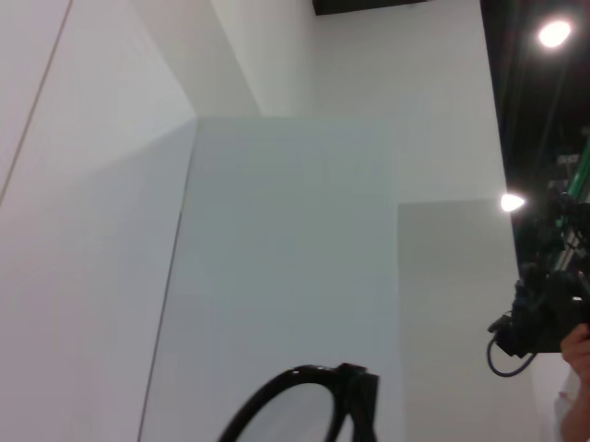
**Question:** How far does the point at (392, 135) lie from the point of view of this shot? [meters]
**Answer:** Relative to the camera, the point at (392, 135) sits at a depth of 1.08m.

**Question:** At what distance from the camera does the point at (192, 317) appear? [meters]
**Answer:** The point at (192, 317) sits 0.93m from the camera.

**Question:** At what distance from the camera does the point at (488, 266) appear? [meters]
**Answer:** The distance from the camera to the point at (488, 266) comes out to 1.90m.

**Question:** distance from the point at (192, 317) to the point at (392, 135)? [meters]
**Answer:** Going straight from the point at (192, 317) to the point at (392, 135) covers 0.51m.

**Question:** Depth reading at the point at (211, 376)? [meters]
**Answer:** The point at (211, 376) has a depth from the camera of 0.87m.

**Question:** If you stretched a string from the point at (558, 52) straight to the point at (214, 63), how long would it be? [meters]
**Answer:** The distance from the point at (558, 52) to the point at (214, 63) is 3.27m.

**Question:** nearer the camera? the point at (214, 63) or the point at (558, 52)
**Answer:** When the point at (214, 63) and the point at (558, 52) are compared by distance to the camera, the closer is the point at (214, 63).

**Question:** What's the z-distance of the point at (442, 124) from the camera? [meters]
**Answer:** The distance from the camera to the point at (442, 124) is 2.25m.

